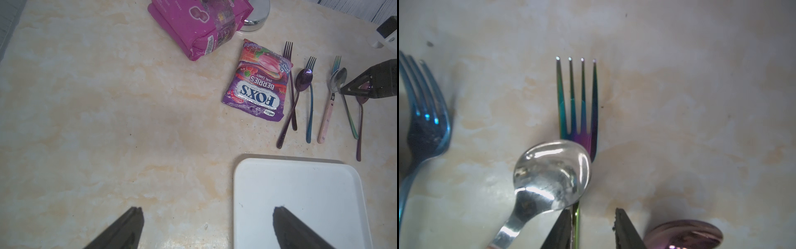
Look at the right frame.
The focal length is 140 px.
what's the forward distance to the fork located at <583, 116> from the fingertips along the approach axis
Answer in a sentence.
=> The approach depth from the fingertips to the fork located at <583, 116> is about 20 mm.
